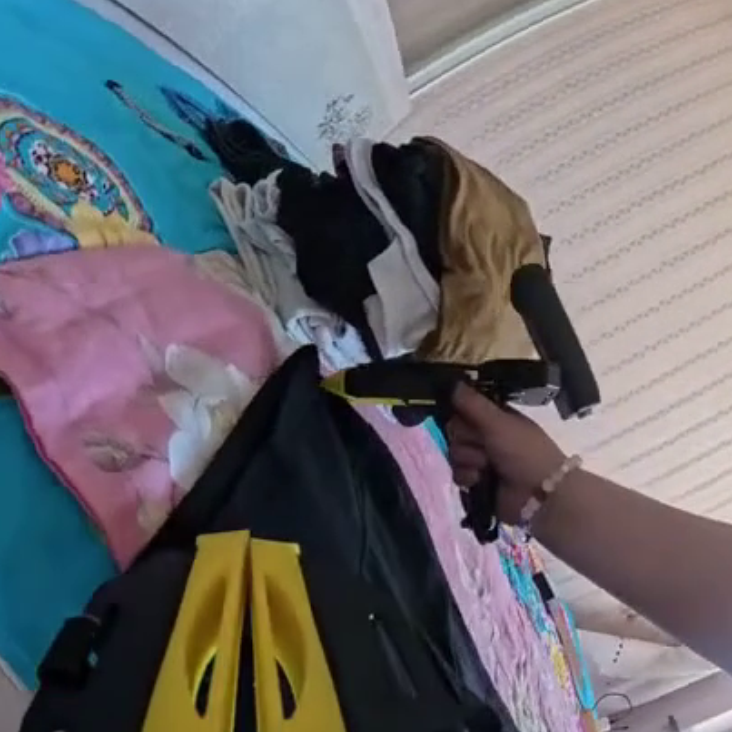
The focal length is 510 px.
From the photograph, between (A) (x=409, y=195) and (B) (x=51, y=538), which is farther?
(A) (x=409, y=195)

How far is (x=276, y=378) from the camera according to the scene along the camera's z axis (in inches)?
14.80

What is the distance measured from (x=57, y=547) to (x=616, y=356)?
7.278ft

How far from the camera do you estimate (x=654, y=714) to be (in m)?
1.889

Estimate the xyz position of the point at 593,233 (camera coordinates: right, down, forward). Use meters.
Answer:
(0.907, -0.566, 2.018)

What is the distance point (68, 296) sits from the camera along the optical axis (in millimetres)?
249

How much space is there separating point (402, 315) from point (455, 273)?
2.63 inches

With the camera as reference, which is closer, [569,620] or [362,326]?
[362,326]

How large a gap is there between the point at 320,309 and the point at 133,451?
0.336m

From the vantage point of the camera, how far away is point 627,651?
1988 mm

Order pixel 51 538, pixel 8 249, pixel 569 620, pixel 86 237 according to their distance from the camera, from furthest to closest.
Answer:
pixel 569 620, pixel 86 237, pixel 8 249, pixel 51 538

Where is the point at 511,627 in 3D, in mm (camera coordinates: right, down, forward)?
(271, 431, 801)

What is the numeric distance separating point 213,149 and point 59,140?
19.24 inches

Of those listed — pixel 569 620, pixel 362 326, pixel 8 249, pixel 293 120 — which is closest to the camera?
pixel 8 249

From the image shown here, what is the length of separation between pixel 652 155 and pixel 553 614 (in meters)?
1.767

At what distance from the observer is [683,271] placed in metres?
1.949

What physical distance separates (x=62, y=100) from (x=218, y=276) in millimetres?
243

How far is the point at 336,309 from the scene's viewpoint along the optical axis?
0.523 metres

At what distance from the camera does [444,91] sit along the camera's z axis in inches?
79.12

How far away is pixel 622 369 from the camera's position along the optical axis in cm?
207.0

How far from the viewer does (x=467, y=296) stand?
51.4 cm

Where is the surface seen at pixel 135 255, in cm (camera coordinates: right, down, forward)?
(-15.5, -8.5, 34.0)
